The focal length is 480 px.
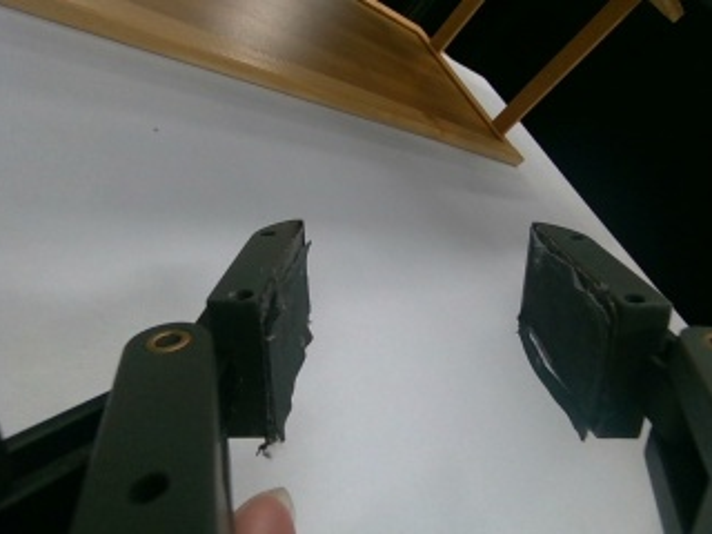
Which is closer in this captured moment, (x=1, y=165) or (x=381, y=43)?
(x=1, y=165)

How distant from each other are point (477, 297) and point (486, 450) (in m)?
0.10

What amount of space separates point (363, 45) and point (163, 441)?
0.42 metres

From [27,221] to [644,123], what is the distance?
1.31m

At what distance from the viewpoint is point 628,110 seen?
1143mm

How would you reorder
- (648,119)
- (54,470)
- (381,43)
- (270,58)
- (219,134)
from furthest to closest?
(648,119) → (381,43) → (270,58) → (219,134) → (54,470)

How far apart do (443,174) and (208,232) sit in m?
0.22

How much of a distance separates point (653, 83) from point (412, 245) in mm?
1166

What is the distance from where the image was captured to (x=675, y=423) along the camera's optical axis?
6.9 centimetres

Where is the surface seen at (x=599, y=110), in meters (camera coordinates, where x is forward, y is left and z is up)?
(1.186, -0.620, 0.400)

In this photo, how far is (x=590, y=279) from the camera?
0.08m

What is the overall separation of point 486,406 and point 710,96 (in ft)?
3.94

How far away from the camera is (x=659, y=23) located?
3.595ft

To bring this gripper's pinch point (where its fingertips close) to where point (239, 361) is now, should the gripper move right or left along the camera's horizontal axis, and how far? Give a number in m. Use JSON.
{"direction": "left", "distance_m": 0.031}

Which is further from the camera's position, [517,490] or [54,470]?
[517,490]

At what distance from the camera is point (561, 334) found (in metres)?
0.09

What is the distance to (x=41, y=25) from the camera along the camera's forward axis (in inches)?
7.67

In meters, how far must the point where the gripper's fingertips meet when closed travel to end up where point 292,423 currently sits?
0.08

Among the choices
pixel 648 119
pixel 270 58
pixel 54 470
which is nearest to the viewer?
pixel 54 470

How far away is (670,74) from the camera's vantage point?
1086 millimetres

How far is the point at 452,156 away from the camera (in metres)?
0.40

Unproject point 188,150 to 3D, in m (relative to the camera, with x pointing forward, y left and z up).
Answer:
(0.201, 0.068, 0.048)

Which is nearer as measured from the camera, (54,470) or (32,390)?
(54,470)

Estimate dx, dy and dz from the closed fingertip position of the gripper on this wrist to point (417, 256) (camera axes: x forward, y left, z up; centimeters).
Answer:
(15.4, -2.2, 0.1)

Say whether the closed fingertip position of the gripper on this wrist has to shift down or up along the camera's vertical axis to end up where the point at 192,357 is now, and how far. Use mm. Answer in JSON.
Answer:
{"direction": "down", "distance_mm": 17}

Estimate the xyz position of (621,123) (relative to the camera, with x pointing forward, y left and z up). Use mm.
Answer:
(1154, -661, 357)

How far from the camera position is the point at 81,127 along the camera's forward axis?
175 millimetres
